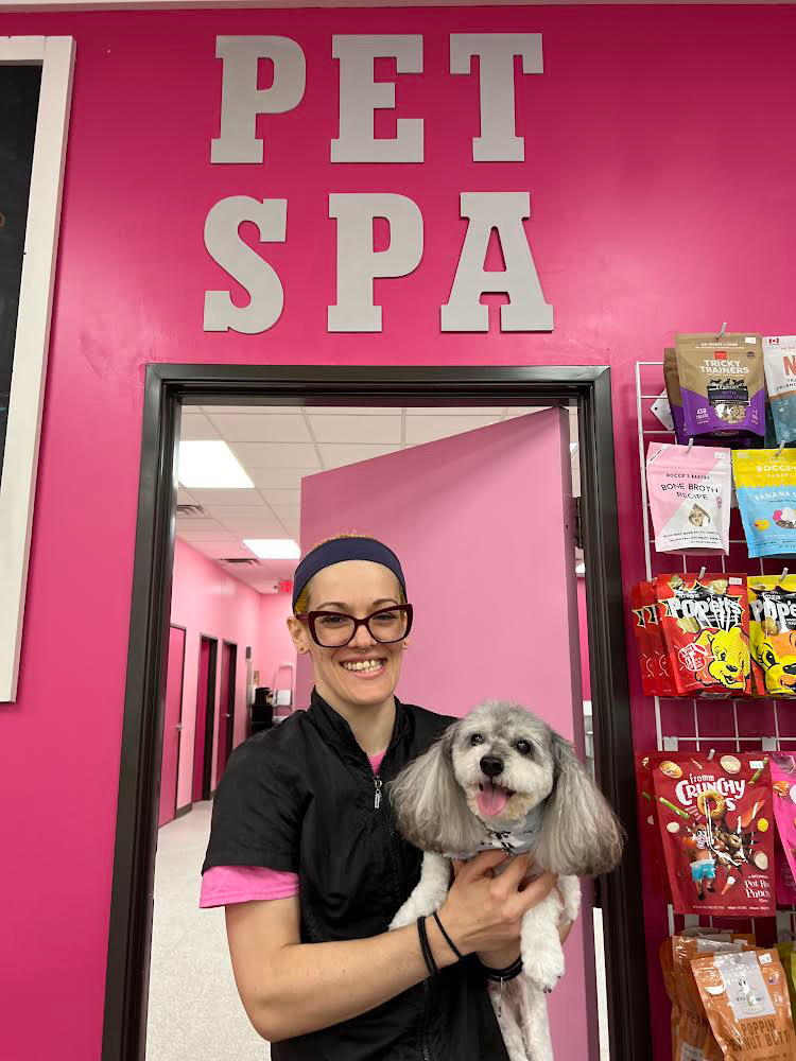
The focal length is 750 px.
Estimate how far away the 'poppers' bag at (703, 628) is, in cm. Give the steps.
Edges: (703, 576), (703, 695)
True span ≈ 25.7 cm
Span in pixels = 695 - 576 = 119 px
Depth = focal length × true span / span in pixels = 750 × 25.7 / 119 = 162.0 cm
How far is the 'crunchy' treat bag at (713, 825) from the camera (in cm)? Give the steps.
Edges: (715, 753), (715, 916)
True span ≈ 33.4 cm
Span in pixels = 916 - 753 = 163 px
Depth = focal length × true span / span in pixels = 750 × 33.4 / 163 = 153.7 cm
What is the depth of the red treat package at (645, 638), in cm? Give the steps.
Edges: (639, 583), (656, 695)
True span ≈ 25.6 cm
Span in pixels = √((656 - 639)² + (695 - 583)²) = 113 px
Depth = focal length × true span / span in pixels = 750 × 25.6 / 113 = 169.9 cm
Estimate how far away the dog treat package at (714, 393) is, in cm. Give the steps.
Edges: (719, 333), (719, 438)
True span ≈ 24.0 cm
Span in pixels = 438 - 333 = 105 px
Depth = focal length × true span / span in pixels = 750 × 24.0 / 105 = 171.4 cm
